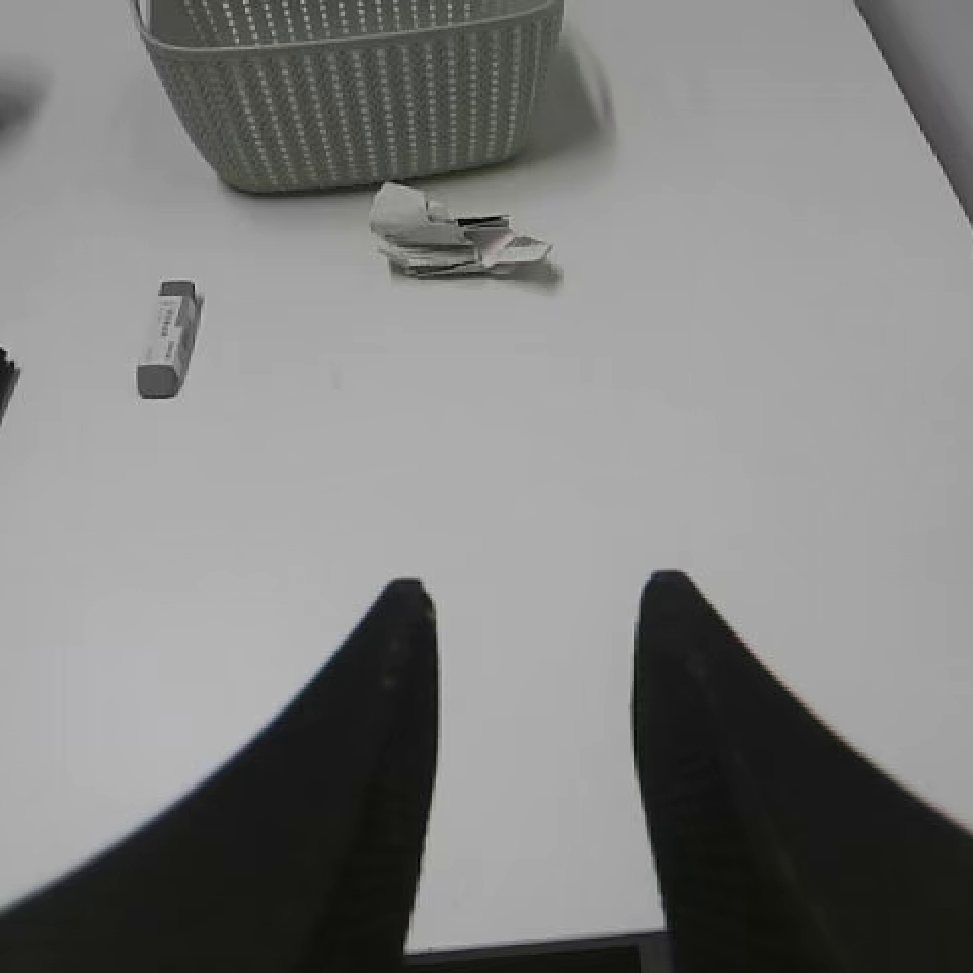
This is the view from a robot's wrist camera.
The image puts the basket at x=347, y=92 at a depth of nineteen inches.
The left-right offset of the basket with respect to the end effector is three inches to the left.
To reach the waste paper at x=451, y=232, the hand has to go left.
